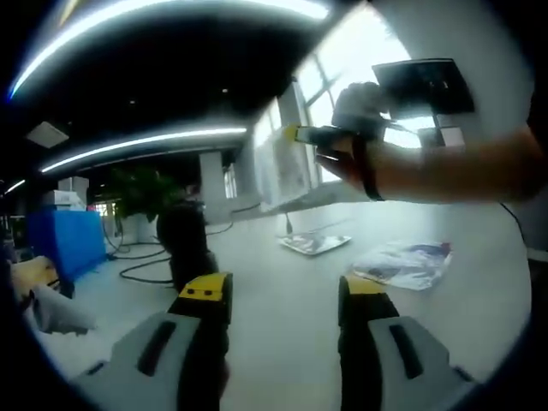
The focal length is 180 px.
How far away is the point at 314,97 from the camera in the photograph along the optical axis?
2.117 metres

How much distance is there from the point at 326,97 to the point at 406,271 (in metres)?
2.278

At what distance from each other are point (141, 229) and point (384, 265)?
0.769 meters

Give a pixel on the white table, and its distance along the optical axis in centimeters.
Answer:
(282,275), 27.7 centimeters

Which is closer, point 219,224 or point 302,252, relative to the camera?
point 302,252

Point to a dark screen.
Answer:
(424, 86)

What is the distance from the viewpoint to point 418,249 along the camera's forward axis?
229mm

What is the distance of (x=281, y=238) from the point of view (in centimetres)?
57.7

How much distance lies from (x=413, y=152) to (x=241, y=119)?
3.848m

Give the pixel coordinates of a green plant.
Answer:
(141, 193)

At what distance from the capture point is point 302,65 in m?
2.089

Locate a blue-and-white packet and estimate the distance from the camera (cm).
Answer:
(402, 264), 20.4 cm

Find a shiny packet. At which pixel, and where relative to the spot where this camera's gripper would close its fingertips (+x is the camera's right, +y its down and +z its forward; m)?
[312,244], offset (0.073, 0.042, 0.278)

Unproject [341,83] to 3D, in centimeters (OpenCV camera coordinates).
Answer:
(67.3, -136.5, 164.9)

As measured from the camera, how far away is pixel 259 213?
3.958ft

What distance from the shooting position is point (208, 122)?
3171mm

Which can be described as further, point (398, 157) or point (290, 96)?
point (290, 96)

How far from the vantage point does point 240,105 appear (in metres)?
3.005

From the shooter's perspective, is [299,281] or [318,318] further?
[299,281]

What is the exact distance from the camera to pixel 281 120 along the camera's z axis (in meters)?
2.894

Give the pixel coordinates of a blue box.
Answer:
[59,244]

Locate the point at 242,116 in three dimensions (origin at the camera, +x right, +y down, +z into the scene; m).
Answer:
(-0.809, -1.794, 3.384)

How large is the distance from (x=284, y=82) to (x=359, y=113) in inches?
118.61
